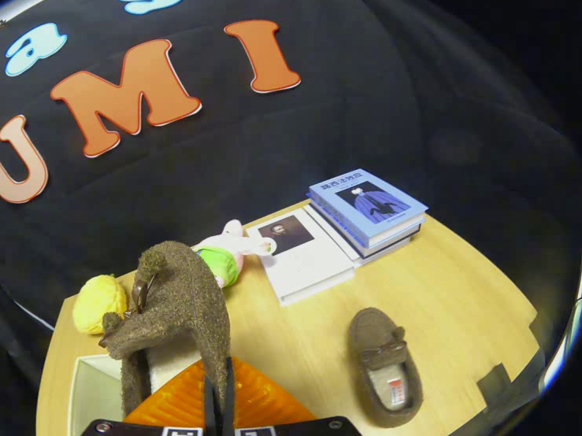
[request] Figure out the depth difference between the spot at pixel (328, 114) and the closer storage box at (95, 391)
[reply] 564 millimetres.
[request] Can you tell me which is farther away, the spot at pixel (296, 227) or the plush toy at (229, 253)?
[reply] The spot at pixel (296, 227).
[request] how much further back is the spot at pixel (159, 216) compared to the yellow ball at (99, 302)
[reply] 285 millimetres.
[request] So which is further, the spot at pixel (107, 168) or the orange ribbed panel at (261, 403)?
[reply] The spot at pixel (107, 168).
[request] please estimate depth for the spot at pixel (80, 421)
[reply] 138 millimetres.
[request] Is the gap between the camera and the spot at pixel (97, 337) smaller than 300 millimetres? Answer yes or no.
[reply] No.
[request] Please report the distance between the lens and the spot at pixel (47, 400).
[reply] 244 millimetres.
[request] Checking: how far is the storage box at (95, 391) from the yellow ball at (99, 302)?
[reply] 276 millimetres.
